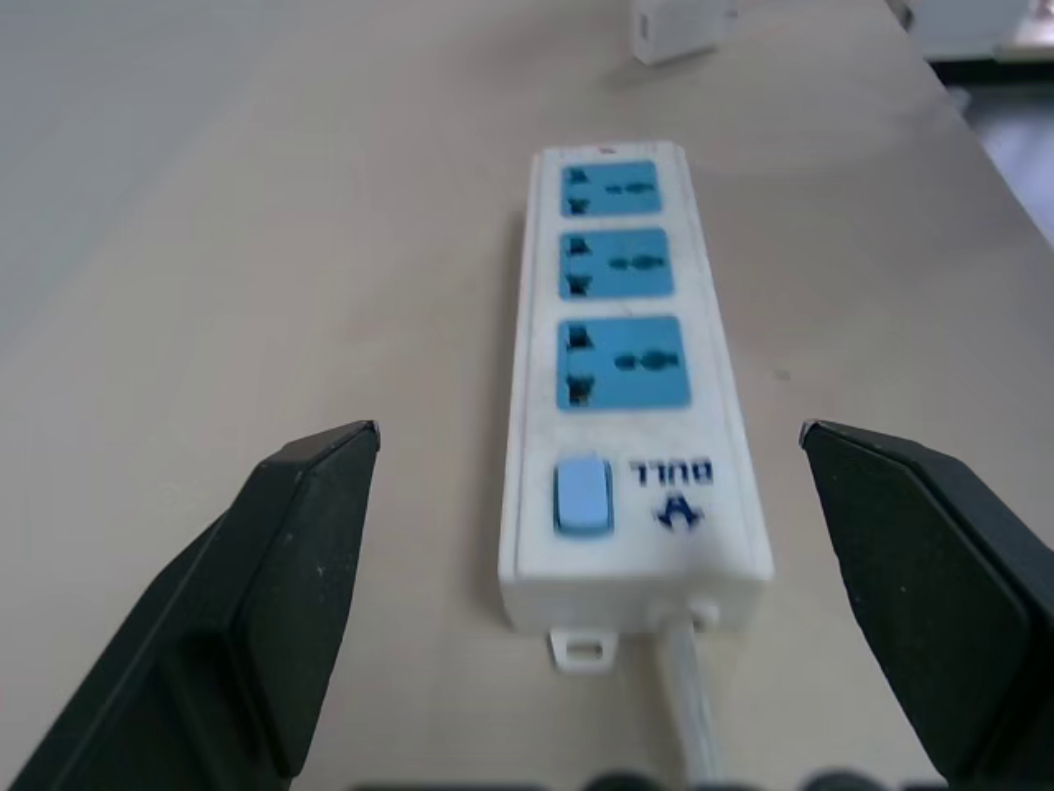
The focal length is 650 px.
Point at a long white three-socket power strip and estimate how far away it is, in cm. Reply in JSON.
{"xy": [634, 526], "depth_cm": 13.7}
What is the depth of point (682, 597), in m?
0.137
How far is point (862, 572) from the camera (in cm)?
8.7
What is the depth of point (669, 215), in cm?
20.5
